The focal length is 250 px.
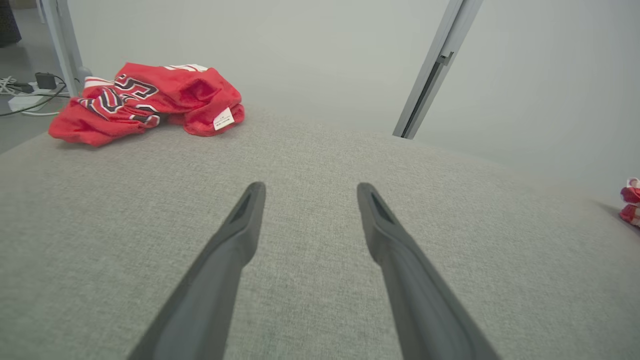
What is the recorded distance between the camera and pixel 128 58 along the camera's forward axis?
687 mm

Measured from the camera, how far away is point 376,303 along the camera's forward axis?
18.1 cm

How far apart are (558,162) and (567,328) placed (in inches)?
32.21

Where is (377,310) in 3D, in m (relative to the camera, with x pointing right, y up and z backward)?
(0.042, -0.100, -0.177)

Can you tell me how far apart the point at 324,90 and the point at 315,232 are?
0.562m

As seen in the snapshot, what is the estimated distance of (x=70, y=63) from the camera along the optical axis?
0.713 m

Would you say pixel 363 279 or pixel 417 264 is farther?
pixel 363 279

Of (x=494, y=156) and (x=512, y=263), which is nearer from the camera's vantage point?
(x=512, y=263)

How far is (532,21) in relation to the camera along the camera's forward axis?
0.558 metres

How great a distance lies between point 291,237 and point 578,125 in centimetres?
94.0

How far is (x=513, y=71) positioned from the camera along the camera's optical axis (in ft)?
2.054

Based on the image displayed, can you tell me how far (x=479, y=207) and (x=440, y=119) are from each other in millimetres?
500

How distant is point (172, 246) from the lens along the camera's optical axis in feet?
0.607

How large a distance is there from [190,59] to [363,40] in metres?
0.479

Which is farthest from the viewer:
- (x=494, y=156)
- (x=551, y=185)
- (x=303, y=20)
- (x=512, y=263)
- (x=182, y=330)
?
(x=494, y=156)

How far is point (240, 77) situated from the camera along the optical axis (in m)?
0.698

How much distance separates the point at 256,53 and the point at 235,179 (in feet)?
1.736

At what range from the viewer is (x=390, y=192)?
286mm

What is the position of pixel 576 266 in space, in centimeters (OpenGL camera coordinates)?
(27.9, -10.1, -25.0)

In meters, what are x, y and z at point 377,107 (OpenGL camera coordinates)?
(0.170, 0.193, -0.714)

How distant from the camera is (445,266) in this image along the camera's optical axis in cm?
21.6

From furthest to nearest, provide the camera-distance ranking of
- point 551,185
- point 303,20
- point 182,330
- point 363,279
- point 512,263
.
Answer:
point 303,20 > point 551,185 > point 512,263 > point 363,279 > point 182,330

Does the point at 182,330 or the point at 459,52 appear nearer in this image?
the point at 182,330
